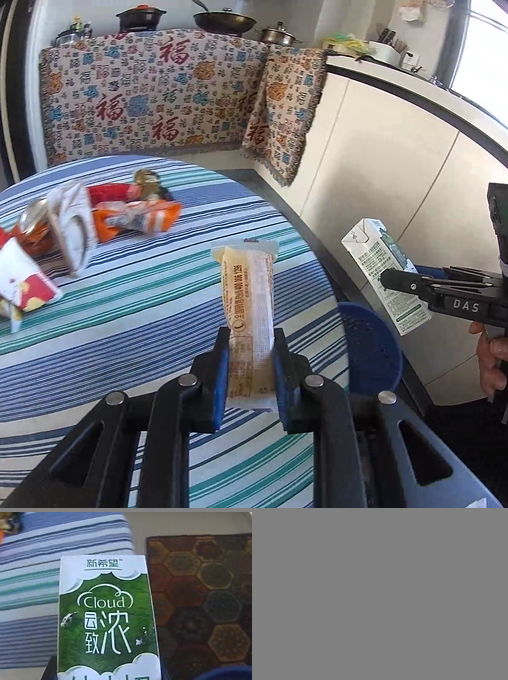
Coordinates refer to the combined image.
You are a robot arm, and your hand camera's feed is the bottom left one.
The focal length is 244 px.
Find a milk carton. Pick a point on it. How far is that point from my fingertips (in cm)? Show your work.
Where the fingertips would meet: pixel (110, 670), depth ≈ 12.9 cm
Milk carton: pixel (111, 676), depth ≈ 10.7 cm
Forward = object depth − fingertip depth = 10.7 − 12.9 = -2.2 cm
Right of the fingertips ≈ 0.0 cm
Down from the fingertips ≈ -0.3 cm
Distance = √(forward² + right² + down²) = √((-2.2)² + 0.0² + (-0.3)²) = 2.2 cm
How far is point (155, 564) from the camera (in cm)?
85.6
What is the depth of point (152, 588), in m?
0.794
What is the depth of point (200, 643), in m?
0.657
